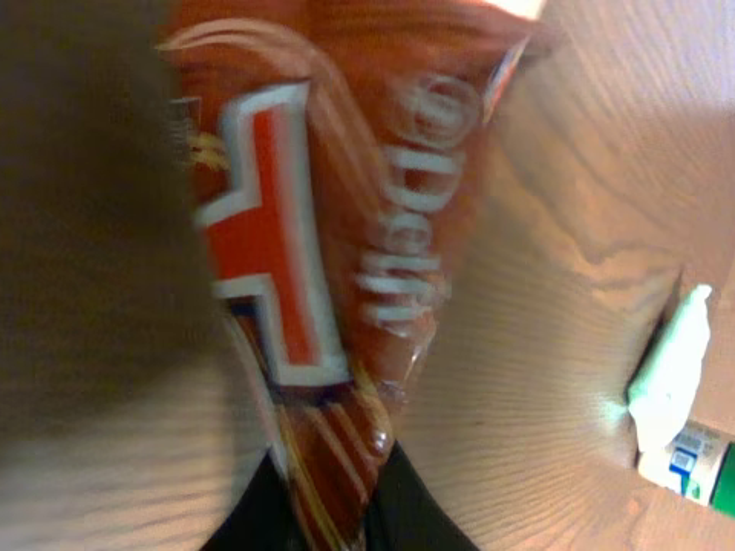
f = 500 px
| nearest pick (pixel 702,118, pixel 133,130) | pixel 133,130 |
| pixel 630,415 distance from viewpoint | 438 millimetres |
| Euclidean pixel 378,492–pixel 40,384 | 62 millimetres |
| real distance pixel 133,130 to pixel 702,118 | 409 millimetres |
| depth at pixel 3,320 | 75 millimetres |
| real distance pixel 83,140 to pixel 3,320 | 32 millimetres |
